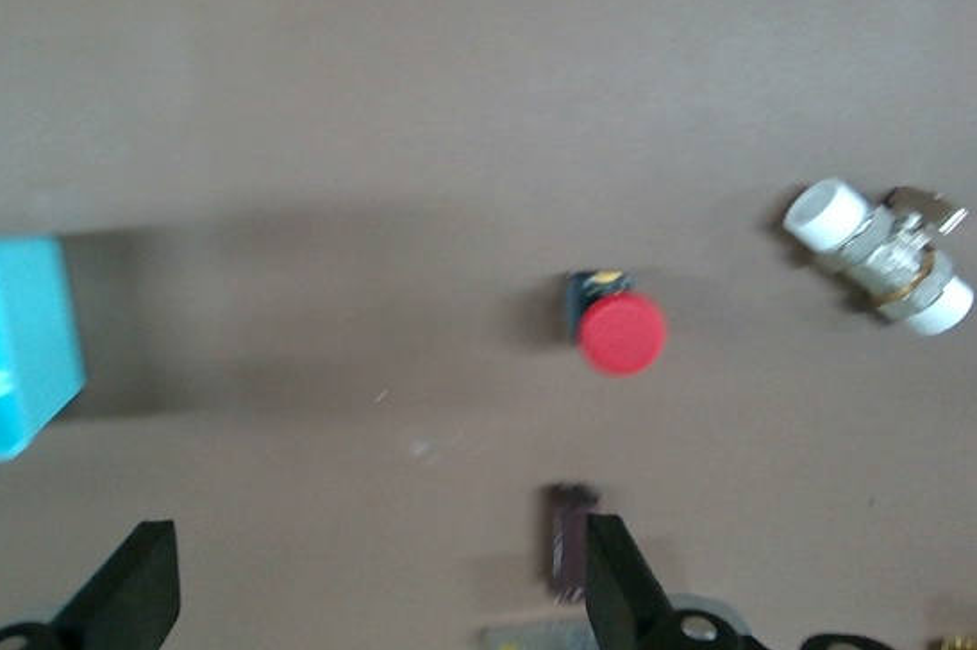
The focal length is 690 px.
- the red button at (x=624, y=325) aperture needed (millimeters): 40
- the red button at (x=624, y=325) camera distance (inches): 12.5
